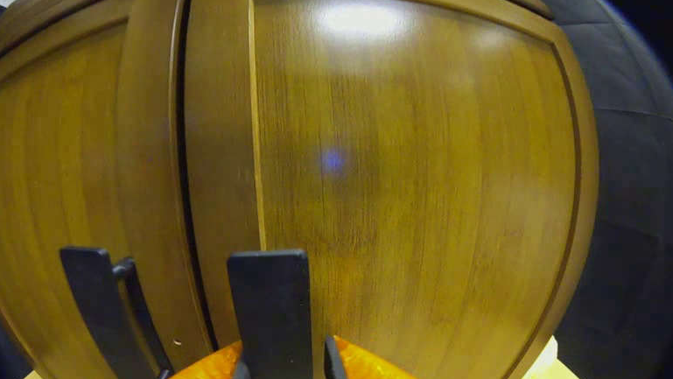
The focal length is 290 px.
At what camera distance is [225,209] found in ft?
0.418

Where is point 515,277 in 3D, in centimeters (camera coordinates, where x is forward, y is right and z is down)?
(15.8, 12.8, 6.3)

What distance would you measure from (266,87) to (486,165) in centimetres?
12.4

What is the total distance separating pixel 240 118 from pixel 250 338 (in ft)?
0.382

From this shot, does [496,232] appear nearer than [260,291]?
No

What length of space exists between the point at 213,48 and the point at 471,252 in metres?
0.188

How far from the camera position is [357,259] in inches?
5.60

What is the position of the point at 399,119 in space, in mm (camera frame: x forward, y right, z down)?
(134, 32, -39)

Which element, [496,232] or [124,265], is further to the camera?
[496,232]

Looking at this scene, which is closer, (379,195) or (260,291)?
(260,291)

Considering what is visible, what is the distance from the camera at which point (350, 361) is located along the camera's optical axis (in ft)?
0.366

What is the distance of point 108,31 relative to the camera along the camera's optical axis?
0.104 metres

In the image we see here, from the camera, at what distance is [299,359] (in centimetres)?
11.3

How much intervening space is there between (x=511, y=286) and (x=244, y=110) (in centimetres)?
20.6

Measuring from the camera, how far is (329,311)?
14.5 centimetres

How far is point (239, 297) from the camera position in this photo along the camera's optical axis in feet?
0.347

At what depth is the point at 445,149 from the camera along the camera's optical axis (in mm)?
139

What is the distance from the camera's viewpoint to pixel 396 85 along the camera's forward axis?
13.2 centimetres

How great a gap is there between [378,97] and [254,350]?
0.150 meters

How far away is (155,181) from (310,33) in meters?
0.118

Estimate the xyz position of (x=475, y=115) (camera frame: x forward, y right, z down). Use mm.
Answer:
(139, 79, -48)
